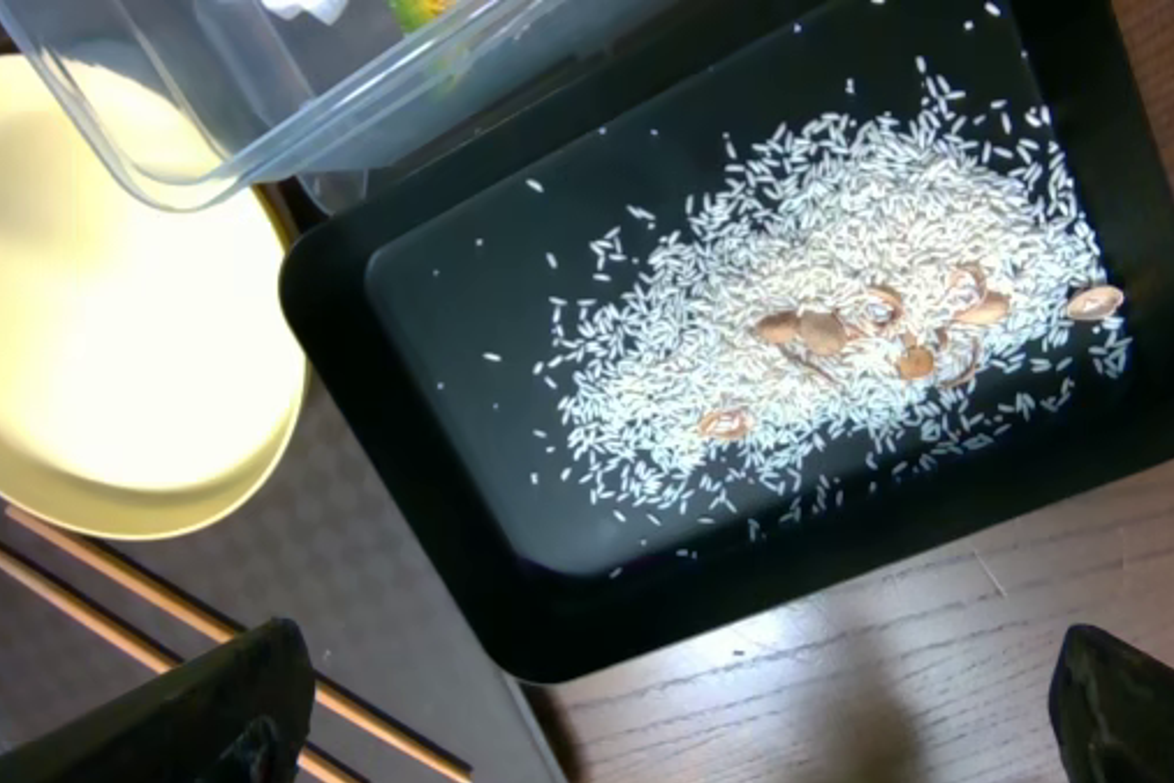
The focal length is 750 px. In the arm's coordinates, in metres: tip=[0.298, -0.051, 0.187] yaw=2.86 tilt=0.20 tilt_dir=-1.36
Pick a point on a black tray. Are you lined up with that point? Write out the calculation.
Black tray: pixel (408, 299)
Going straight down, the gripper lands at: (725, 380)
Offset right in the image ≈ -0.122 m
Offset up in the image ≈ 0.028 m
Image right, in the arm's axes = (cos(yaw), sin(yaw)) = (cos(2.86), sin(2.86)) = (-0.961, 0.278)
Image up, in the arm's axes = (-sin(yaw), cos(yaw)) = (-0.278, -0.961)
Move = offset right * image right + offset up * image up = -0.122 * (-0.961, 0.278) + 0.028 * (-0.278, -0.961) = (0.109, -0.061) m
Target = tip + move = (0.298, -0.051) + (0.109, -0.061) = (0.407, -0.112) m
Distance to move = sqrt(0.109^2 + (-0.061)^2) = 0.125 m
Lined up (within 0.02 m)? 0.125 >= 0.02, so no
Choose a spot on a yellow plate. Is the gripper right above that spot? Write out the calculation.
Yellow plate: pixel (126, 369)
Going straight down, the gripper lands at: (725, 380)
Offset right in the image ≈ -0.248 m
Offset up in the image ≈ -0.001 m
Image right, in the arm's axes = (cos(yaw), sin(yaw)) = (cos(2.86), sin(2.86)) = (-0.961, 0.278)
Image up, in the arm's axes = (-sin(yaw), cos(yaw)) = (-0.278, -0.961)
Move = offset right * image right + offset up * image up = -0.248 * (-0.961, 0.278) + (-0.001) * (-0.278, -0.961) = (0.239, -0.068) m
Target = tip + move = (0.298, -0.051) + (0.239, -0.068) = (0.537, -0.119) m
Distance to move = sqrt(0.239^2 + (-0.068)^2) = 0.248 m
Lined up (within 0.02 m)? 0.248 >= 0.02, so no
